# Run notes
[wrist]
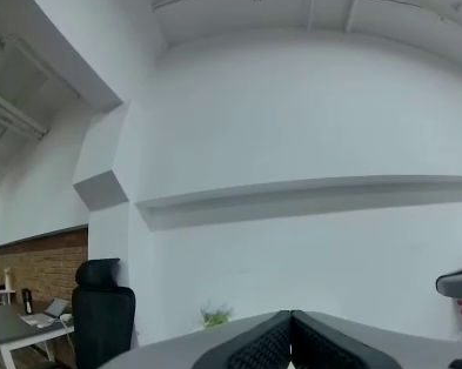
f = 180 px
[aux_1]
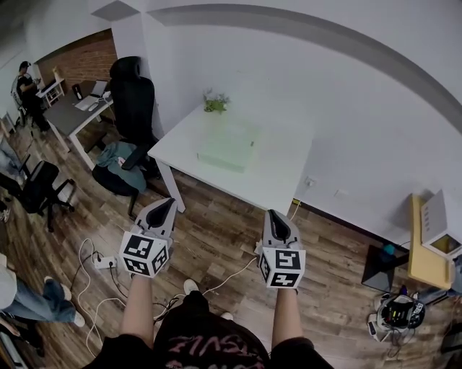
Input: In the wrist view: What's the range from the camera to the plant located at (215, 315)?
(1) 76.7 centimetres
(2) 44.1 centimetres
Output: 1
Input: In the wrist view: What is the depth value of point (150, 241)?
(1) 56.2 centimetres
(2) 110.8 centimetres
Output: 2
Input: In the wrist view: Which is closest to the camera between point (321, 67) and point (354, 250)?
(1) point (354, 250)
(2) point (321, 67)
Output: 1
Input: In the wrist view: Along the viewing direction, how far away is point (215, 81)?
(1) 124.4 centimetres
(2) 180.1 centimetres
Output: 1
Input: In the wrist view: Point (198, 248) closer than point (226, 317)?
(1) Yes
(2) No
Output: 2
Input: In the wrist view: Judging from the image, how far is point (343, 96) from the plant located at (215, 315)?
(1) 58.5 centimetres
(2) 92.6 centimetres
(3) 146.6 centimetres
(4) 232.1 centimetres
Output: 3
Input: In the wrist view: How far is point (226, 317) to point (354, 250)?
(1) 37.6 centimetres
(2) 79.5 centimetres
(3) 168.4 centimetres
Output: 2
